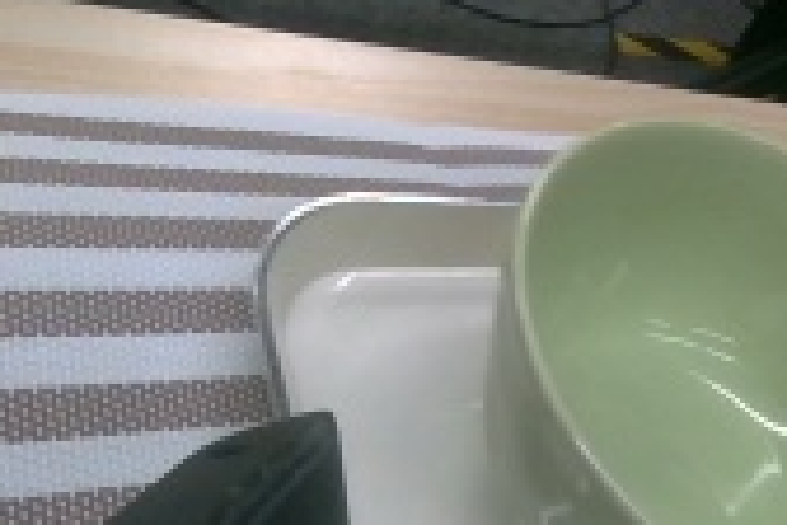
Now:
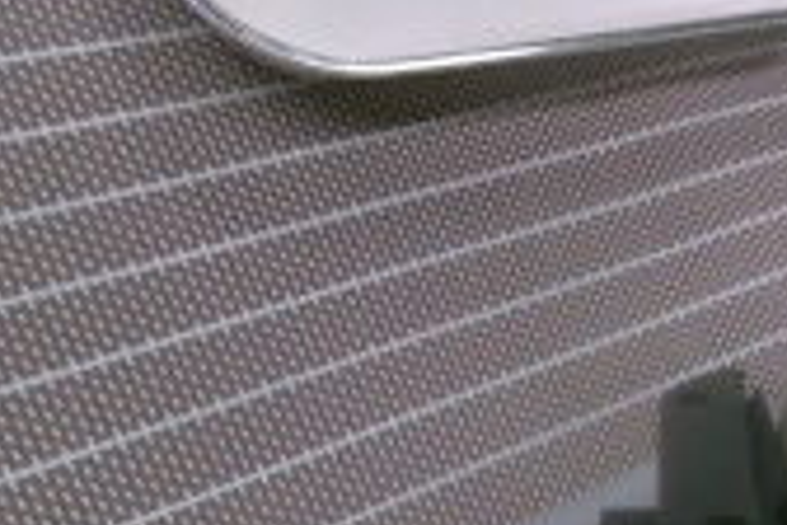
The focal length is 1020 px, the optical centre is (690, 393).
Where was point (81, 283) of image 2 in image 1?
out of view
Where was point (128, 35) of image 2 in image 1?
out of view
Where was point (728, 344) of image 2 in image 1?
out of view
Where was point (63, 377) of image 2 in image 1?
out of view
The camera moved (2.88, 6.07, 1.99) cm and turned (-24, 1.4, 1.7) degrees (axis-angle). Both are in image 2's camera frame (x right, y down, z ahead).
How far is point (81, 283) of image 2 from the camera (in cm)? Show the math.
Same point in image 1: out of view, so can't triangulate
Depth ≈ 15.9 cm
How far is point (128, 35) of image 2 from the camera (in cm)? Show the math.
Same point in image 1: out of view, so can't triangulate
Depth ≈ 17.0 cm
